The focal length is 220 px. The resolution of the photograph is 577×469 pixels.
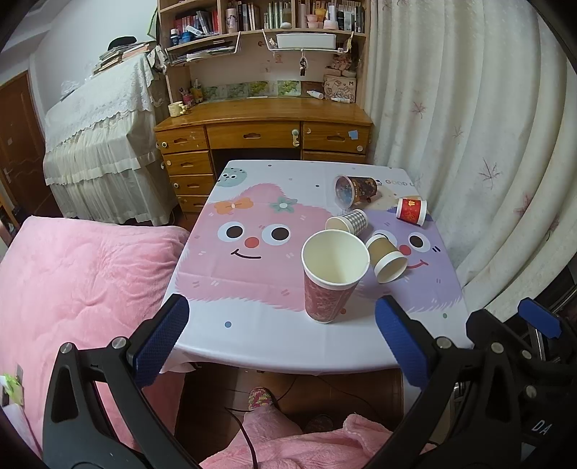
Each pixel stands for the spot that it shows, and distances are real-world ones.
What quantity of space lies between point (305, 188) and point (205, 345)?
1.609 feet

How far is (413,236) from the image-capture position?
1.641ft

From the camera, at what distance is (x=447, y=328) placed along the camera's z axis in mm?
319

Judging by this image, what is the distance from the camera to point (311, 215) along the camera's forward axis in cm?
55.6

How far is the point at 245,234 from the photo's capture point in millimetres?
508

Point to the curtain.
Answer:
(468,144)

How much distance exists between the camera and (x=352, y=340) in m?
0.333

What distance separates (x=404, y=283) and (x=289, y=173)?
481 millimetres

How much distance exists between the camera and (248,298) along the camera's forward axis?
0.392 m

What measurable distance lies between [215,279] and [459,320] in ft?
1.695

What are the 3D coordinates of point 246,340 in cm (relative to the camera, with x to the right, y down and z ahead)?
(-6.4, 17.9, 33.7)

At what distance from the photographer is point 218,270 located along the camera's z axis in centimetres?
43.6

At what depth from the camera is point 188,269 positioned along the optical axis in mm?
435

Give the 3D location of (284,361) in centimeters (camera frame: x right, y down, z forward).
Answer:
(-0.1, 20.3, 31.0)

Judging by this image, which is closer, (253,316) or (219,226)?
(253,316)

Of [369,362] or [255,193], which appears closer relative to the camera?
[369,362]

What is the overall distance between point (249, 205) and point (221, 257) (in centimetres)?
17.9

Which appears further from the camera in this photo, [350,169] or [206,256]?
[350,169]
